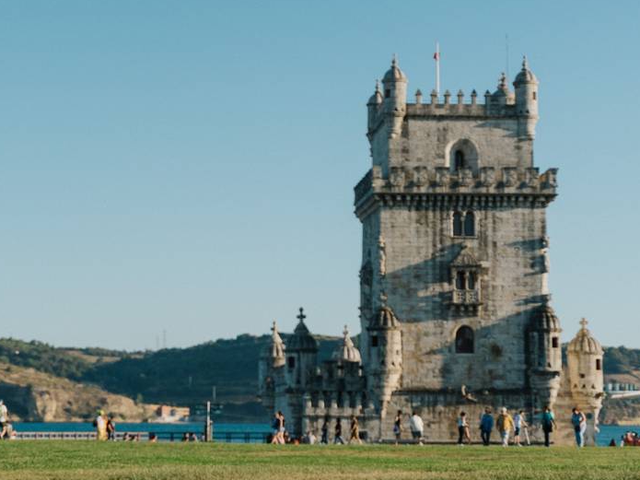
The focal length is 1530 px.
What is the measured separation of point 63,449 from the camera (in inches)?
1693

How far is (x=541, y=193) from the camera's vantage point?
75410 mm

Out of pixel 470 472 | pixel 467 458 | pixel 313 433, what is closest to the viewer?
pixel 470 472

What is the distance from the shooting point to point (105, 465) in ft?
112

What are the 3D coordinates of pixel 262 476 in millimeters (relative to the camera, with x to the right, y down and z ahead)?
(-1103, 4574, 29555)

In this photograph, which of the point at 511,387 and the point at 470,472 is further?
the point at 511,387

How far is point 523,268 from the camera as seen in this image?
7554 centimetres

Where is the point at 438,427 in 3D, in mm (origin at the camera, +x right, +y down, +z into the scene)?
(5798, 9169, 74520)

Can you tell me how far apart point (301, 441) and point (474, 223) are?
13706 mm

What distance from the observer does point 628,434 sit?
71.8m

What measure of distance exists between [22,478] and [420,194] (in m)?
47.9

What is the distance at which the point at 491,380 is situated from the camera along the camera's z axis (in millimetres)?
74924

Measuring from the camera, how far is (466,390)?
7463 cm

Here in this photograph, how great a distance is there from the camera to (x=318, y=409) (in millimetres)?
74551

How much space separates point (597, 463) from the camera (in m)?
35.0

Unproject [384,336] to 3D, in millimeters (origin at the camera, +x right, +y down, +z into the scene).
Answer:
(3115, 4672, 73823)

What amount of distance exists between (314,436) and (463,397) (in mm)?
7552

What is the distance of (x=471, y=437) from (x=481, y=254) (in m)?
8.93

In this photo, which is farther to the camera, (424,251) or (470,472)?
(424,251)

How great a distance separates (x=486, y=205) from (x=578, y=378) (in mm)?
10272

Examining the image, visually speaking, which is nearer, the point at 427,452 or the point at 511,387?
the point at 427,452

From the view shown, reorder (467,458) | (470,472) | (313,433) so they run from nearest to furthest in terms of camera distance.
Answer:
(470,472), (467,458), (313,433)

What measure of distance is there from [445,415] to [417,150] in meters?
13.2
